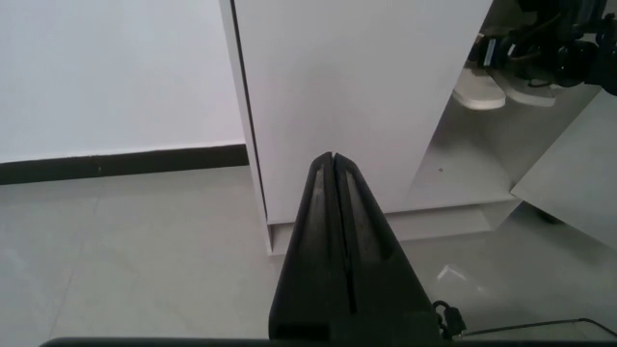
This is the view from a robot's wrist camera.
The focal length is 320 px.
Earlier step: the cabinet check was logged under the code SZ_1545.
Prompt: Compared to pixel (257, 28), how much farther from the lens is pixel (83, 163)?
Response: 15.2 inches

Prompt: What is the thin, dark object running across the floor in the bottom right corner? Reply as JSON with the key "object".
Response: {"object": "black cable"}

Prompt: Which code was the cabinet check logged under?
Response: SZ_1545

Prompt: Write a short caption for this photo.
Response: A black gripper reaches toward a white cabinet standing on a pale, shiny floor.

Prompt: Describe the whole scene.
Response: A white cabinet stands on a light, glossy floor beside a white wall with a dark skirting strip. The cabinet is open on the right, showing a shelf space with pale, flat items and dark objects near the top. A black gripper points up from the bottom of the view, and a dark cable lies at the lower right.

